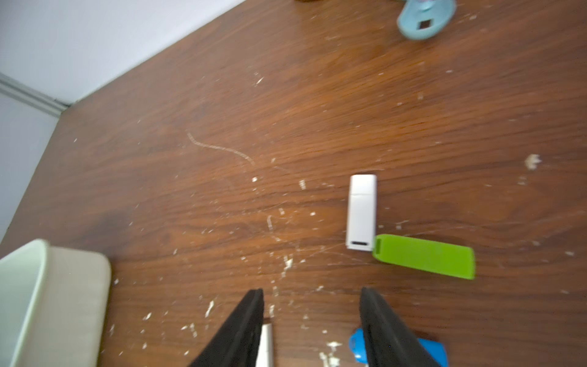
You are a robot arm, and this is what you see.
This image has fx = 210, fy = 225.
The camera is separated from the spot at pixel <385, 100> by 197 millimeters.
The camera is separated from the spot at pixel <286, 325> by 163 millimeters.
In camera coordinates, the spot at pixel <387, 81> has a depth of 204 millimeters.
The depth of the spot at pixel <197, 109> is 329 millimeters.
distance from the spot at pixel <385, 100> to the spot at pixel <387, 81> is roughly 22 millimeters
